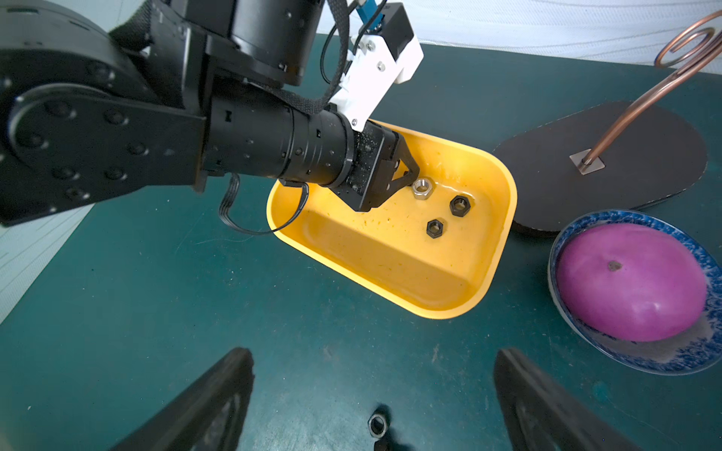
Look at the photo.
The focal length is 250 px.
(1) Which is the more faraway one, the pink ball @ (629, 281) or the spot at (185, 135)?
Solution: The farther one is the pink ball @ (629, 281).
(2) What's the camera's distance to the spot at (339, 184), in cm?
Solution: Somewhere near 21cm.
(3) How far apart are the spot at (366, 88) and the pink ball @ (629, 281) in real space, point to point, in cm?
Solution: It comes to 24cm.
